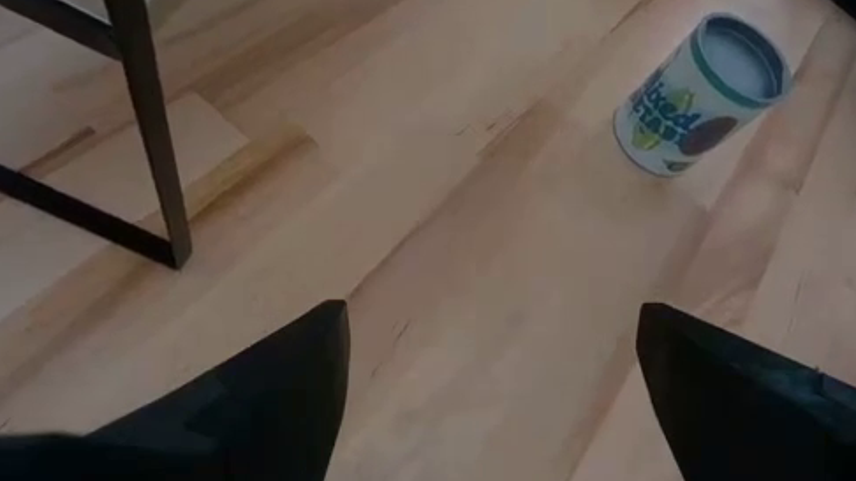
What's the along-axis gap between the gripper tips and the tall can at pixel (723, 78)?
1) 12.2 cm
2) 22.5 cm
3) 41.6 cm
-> 2) 22.5 cm
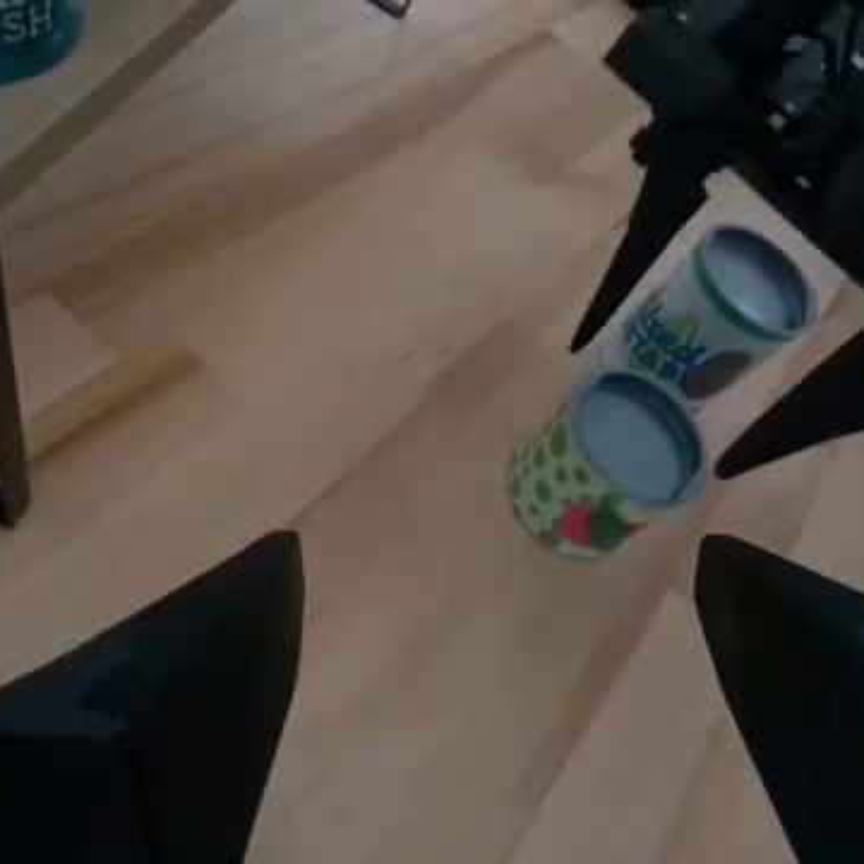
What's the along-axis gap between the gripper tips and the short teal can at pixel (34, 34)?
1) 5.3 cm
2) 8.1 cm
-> 2) 8.1 cm
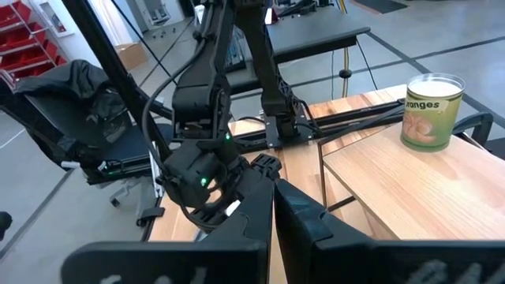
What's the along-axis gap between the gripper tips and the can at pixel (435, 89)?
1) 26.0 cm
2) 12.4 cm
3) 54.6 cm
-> 1) 26.0 cm
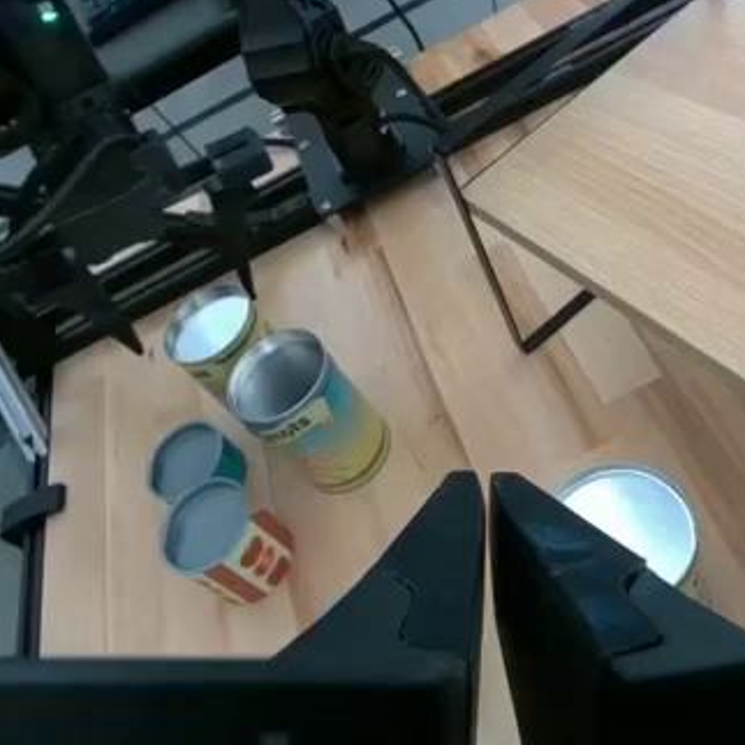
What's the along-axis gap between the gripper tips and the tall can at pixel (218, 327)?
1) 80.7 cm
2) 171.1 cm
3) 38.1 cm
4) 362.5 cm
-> 3) 38.1 cm
